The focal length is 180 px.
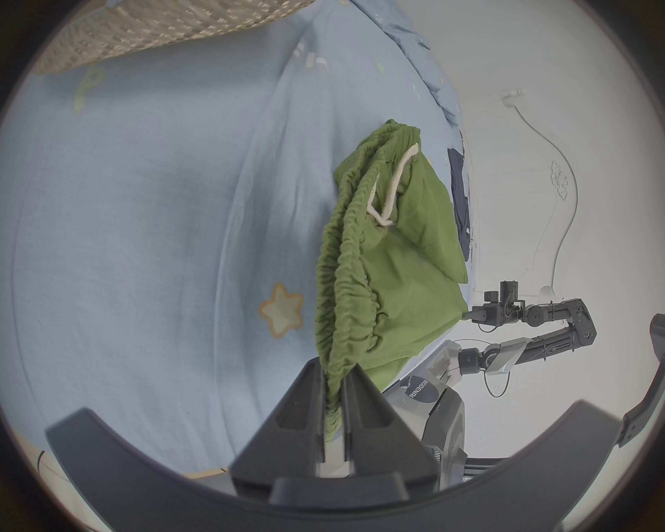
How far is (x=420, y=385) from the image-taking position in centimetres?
27.5

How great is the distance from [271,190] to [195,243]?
60 mm

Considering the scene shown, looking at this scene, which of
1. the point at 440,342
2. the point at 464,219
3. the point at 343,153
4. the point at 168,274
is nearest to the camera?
the point at 168,274

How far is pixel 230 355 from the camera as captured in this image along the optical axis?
0.10 meters

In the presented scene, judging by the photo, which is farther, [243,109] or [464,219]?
[464,219]

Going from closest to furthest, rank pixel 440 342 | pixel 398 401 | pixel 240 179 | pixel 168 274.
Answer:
pixel 168 274 < pixel 240 179 < pixel 398 401 < pixel 440 342

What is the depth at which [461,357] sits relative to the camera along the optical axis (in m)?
0.45

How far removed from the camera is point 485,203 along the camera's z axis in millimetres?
777

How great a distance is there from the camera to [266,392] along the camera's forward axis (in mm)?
111

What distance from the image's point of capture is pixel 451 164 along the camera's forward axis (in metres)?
0.51

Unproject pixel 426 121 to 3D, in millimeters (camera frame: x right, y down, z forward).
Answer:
(250, -385, 362)

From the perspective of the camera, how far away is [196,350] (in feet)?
0.27

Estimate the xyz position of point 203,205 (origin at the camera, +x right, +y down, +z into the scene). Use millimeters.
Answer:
(-73, -34, 85)

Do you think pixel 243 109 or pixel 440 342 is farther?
pixel 440 342

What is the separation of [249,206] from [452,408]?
0.40 m

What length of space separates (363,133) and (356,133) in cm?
1.5

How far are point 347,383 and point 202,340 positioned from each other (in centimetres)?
8.4

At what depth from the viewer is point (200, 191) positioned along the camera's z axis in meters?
0.08

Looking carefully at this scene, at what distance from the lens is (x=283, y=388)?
12.1 centimetres

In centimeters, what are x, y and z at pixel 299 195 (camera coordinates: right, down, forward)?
(-2.5, -5.3, 13.0)

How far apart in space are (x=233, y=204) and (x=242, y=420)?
0.15m

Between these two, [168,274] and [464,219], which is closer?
[168,274]

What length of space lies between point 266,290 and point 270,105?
0.14 m
